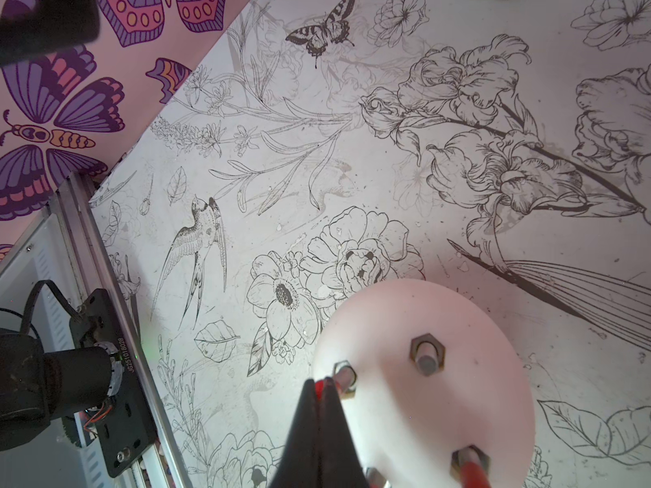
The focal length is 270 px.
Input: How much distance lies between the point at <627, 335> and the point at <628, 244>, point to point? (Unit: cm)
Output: Approx. 5.6 cm.
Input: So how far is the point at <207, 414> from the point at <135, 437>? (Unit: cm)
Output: Approx. 8.9 cm.
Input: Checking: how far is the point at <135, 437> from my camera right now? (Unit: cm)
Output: Approx. 29.1 cm.
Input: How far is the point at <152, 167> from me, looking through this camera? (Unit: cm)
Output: Approx. 37.0 cm.
